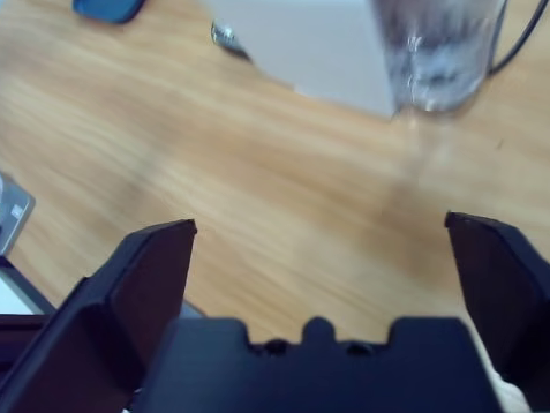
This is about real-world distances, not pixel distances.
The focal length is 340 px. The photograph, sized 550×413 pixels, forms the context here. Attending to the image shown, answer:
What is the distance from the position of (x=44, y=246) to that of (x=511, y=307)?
58.8 centimetres

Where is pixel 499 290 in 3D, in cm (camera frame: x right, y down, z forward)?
(5.9, 2.2, 8.2)

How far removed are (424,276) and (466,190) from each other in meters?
0.086

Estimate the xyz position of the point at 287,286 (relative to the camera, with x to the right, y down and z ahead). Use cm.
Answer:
(1.3, 8.2, 34.4)

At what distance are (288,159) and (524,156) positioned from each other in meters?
0.227

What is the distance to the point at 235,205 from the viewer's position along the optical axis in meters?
0.399

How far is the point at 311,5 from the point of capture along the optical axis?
251 mm

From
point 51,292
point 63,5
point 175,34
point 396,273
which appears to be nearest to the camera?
point 396,273

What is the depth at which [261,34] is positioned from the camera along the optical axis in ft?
1.089

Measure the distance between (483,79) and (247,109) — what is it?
257 millimetres

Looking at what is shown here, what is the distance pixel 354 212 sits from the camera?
1.096 feet

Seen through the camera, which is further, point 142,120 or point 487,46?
point 142,120

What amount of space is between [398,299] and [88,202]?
43.2 centimetres

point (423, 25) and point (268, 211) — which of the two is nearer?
point (423, 25)

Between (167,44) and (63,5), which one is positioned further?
(63,5)

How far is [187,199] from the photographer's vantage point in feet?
1.418

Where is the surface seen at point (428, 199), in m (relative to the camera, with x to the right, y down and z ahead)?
(0.142, -0.008, 0.306)

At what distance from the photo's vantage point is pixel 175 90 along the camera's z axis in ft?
1.624

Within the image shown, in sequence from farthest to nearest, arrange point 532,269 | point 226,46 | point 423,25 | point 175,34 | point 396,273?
point 175,34 > point 226,46 > point 396,273 > point 423,25 > point 532,269

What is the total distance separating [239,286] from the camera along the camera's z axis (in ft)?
1.208

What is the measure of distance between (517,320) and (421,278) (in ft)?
0.760

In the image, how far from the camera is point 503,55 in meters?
0.310

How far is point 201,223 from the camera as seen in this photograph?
0.413 metres
